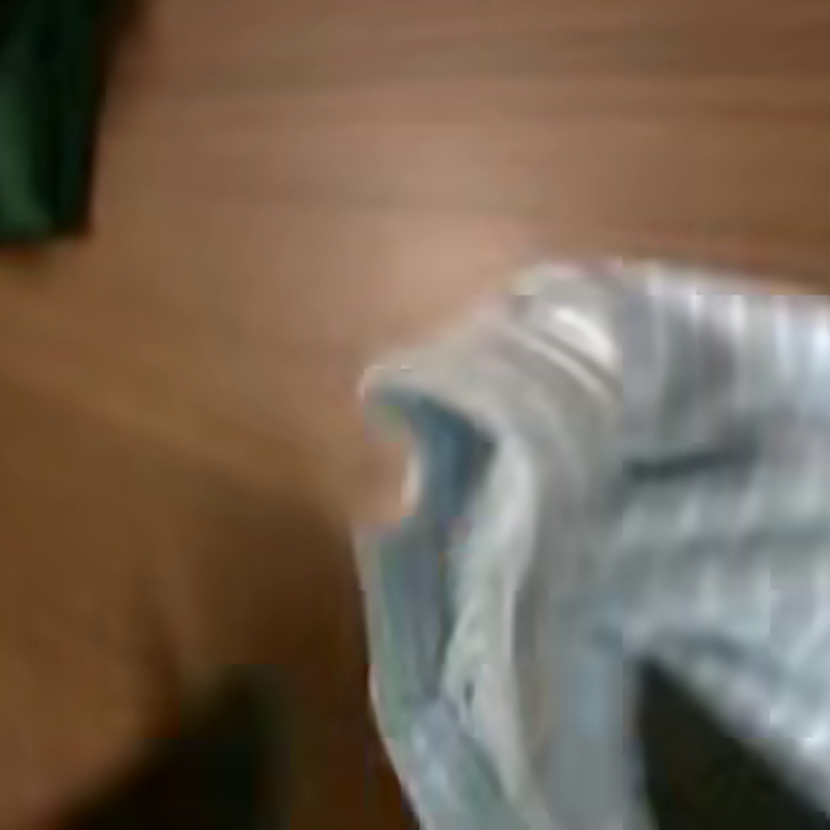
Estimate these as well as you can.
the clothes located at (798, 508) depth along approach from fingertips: 78 mm
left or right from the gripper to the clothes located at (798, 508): right
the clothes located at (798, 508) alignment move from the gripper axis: right 77 mm; down 22 mm
